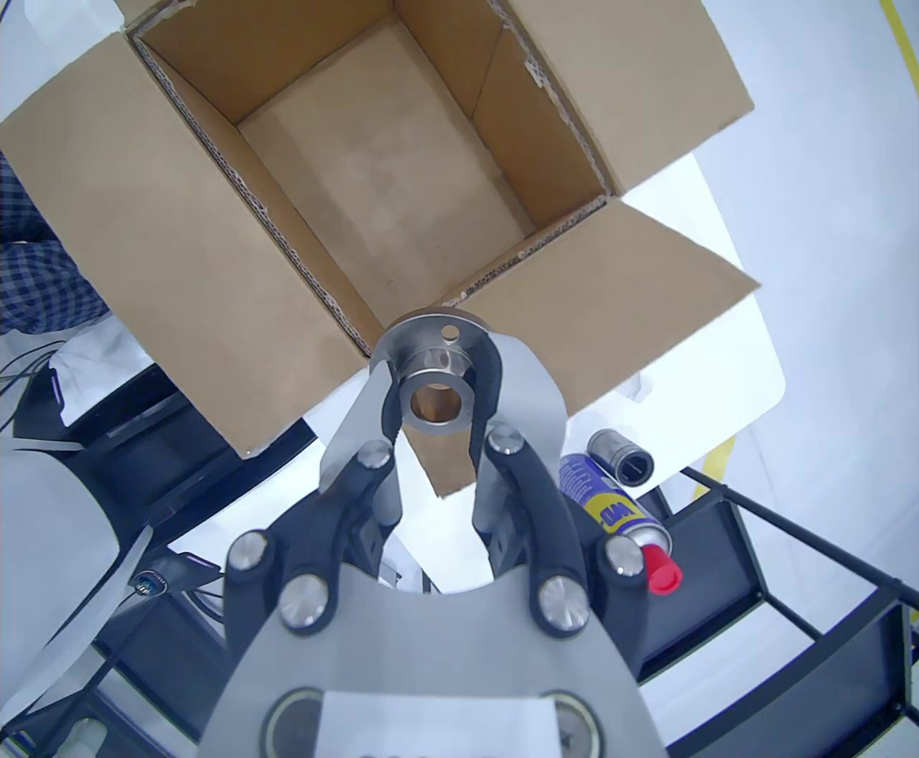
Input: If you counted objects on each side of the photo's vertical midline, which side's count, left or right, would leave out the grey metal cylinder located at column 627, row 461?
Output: left
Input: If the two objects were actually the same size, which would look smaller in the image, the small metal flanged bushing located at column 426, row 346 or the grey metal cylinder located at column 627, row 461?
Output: the grey metal cylinder
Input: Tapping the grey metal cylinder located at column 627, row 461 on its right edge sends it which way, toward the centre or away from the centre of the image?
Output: toward the centre
